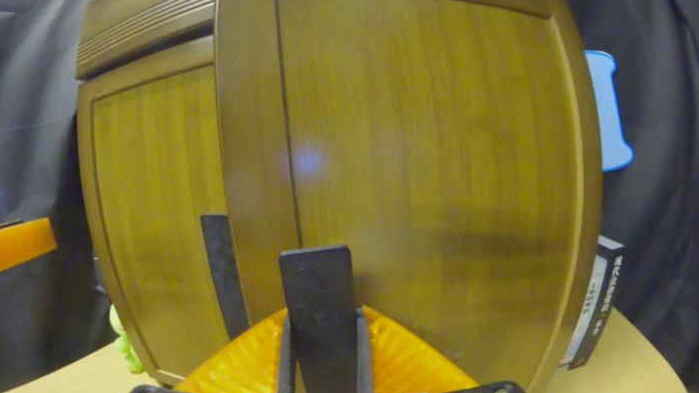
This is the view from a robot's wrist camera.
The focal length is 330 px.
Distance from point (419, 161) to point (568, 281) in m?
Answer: 0.205 metres
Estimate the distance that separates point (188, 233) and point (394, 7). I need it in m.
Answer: 0.285 metres
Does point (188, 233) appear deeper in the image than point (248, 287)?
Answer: Yes
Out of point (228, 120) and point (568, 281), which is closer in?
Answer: Point (228, 120)
